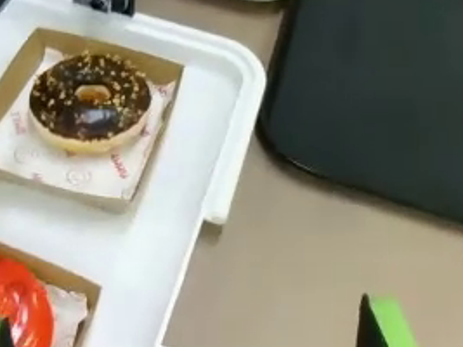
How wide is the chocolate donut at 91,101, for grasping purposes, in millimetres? 90
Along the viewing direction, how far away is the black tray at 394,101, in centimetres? 54.5
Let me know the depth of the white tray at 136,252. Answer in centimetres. 42.8
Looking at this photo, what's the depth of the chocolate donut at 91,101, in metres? 0.477
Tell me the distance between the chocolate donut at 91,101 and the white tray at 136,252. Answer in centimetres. 12.2
